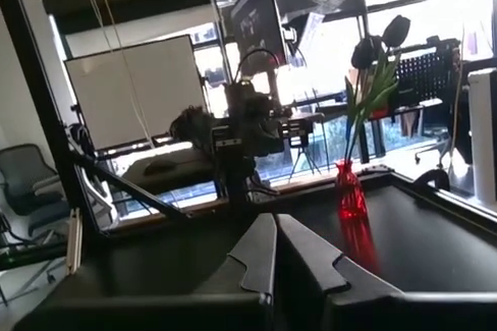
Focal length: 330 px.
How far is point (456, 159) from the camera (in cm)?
320.0
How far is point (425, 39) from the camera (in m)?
2.321
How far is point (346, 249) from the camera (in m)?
0.535
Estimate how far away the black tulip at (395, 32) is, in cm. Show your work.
Real size ≈ 5.3 cm
Opposite edges: (387, 46), (405, 18)
Apparent size = √((405 − 387)² + (46 − 18)²) = 33 px
Depth = focal length × real size ÷ apparent size = 330 × 5.3 ÷ 33 = 53.0 cm
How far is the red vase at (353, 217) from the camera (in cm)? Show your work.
Real size ≈ 5.6 cm
Opposite edges: (339, 221), (368, 215)
Apparent size = √((368 − 339)² + (221 − 215)²) = 30 px
Depth = focal length × real size ÷ apparent size = 330 × 5.6 ÷ 30 = 61.6 cm
